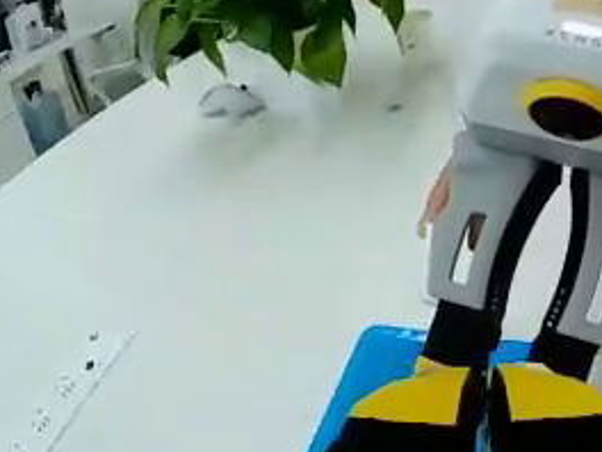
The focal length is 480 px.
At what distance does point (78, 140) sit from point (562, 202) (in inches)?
34.39

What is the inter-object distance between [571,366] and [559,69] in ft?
0.317

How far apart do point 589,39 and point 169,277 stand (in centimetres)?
43.1

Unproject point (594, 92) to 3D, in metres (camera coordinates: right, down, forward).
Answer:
(0.070, -0.032, 0.097)

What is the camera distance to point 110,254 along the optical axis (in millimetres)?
527

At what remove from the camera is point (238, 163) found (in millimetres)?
614

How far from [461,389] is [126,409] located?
0.317m

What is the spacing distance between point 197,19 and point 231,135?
0.614ft

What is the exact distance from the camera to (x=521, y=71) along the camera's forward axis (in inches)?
4.22

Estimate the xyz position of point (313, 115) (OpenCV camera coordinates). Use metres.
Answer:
(0.015, -0.155, 0.677)

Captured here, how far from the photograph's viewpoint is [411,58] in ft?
2.405

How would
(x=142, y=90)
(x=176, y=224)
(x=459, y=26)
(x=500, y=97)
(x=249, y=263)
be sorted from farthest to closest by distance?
(x=142, y=90), (x=459, y=26), (x=176, y=224), (x=249, y=263), (x=500, y=97)

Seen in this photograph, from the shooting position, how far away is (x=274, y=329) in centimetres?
37.1

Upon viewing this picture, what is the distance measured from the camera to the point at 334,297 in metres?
0.381

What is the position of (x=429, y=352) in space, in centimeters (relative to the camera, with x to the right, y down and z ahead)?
(4.2, 4.5, 16.0)

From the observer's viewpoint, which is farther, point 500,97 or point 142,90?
point 142,90

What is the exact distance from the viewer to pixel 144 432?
1.059 ft

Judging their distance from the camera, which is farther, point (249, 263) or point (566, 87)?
point (249, 263)

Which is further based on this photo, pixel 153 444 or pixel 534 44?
pixel 153 444

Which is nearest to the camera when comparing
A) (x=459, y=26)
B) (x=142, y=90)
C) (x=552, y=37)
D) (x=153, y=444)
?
(x=552, y=37)

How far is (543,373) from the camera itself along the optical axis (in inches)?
4.06

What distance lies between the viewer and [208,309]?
0.411 m

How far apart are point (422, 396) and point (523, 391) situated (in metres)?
0.023
